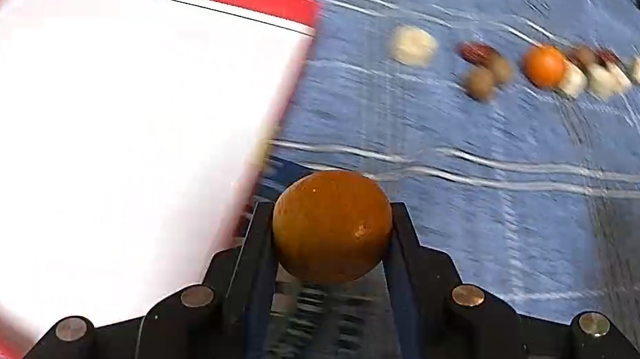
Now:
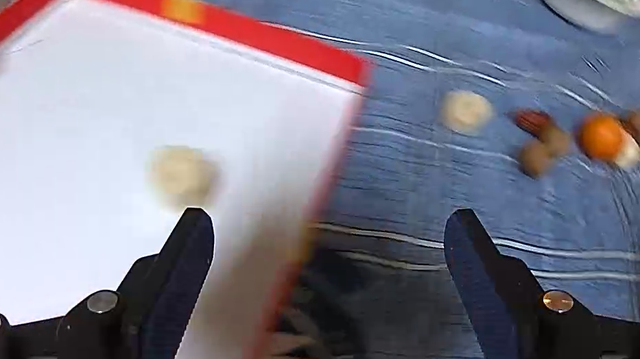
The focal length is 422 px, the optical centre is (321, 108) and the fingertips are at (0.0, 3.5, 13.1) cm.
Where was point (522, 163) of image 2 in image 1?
[469, 89]
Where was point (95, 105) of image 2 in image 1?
[69, 57]
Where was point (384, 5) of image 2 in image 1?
out of view
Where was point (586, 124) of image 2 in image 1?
[530, 55]
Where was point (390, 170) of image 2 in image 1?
[343, 96]
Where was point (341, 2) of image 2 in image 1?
out of view
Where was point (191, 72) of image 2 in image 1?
[156, 25]
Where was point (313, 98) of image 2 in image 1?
[269, 38]
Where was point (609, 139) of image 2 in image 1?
[553, 67]
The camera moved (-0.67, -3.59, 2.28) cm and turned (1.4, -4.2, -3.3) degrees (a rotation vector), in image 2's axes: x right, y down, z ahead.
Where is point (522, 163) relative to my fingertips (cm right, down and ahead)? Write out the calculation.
In image 1: (469, 89)
Lens distortion: too large to triangulate
Depth by eye ≈ 24.7 cm
Right of the camera ≈ 12.9 cm
Down from the camera ≈ 3.5 cm
Offset = (right, down, depth) − fingertips = (12.9, 3.5, 24.7) − (0.0, 3.5, 13.1) = (12.9, 0.0, 11.6) cm
Between the fingers? no
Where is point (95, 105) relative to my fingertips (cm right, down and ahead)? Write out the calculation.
In image 1: (69, 57)
Lens distortion: too large to triangulate
Depth by eye ≈ 23.4 cm
Right of the camera ≈ -14.0 cm
Down from the camera ≈ -0.2 cm
Offset = (right, down, depth) − fingertips = (-14.0, -0.2, 23.4) − (0.0, 3.5, 13.1) = (-14.0, -3.7, 10.3) cm
Between the fingers? no
